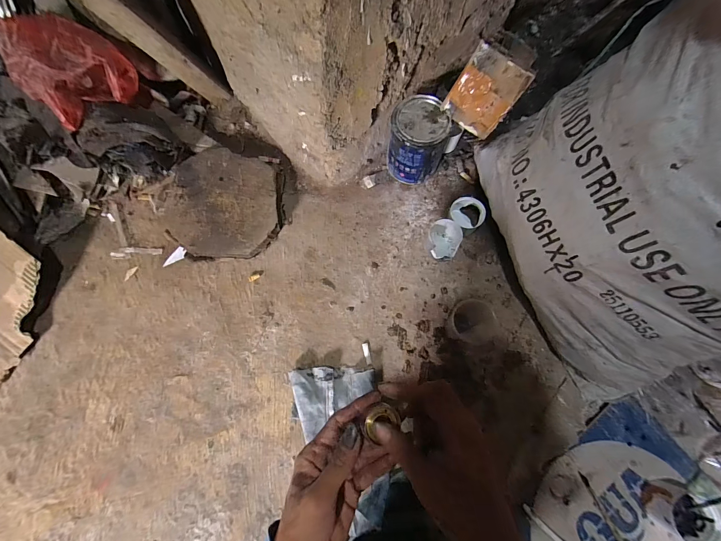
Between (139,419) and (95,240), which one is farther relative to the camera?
(95,240)

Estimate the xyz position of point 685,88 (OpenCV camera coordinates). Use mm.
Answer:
(294, -165, 283)

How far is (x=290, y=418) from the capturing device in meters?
0.52

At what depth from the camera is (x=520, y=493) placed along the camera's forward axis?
488 mm

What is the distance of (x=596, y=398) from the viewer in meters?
0.52

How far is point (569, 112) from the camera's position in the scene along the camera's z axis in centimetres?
39.4

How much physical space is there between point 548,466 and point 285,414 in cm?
43.6

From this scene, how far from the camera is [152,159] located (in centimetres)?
59.7

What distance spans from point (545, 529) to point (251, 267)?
64.1 cm

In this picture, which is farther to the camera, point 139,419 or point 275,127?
point 275,127

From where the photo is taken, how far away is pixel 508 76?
472 millimetres

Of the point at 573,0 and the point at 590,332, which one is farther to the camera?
the point at 573,0

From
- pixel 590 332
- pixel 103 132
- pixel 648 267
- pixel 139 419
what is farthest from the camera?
pixel 103 132

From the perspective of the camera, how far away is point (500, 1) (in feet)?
1.98

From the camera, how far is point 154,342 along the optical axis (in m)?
0.55

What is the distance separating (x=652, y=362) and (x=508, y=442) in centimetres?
23.9

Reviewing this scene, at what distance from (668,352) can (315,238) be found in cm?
55.7

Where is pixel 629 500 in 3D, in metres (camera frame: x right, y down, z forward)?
(0.423, 0.362, 0.491)

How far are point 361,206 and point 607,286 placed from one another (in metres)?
0.43

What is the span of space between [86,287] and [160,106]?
407mm

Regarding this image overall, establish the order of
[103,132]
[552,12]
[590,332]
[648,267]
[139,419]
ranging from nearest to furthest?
[648,267] < [590,332] < [139,419] < [103,132] < [552,12]

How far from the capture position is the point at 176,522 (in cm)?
47.2

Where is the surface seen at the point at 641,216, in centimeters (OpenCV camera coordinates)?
(29.1, -5.6, 32.4)
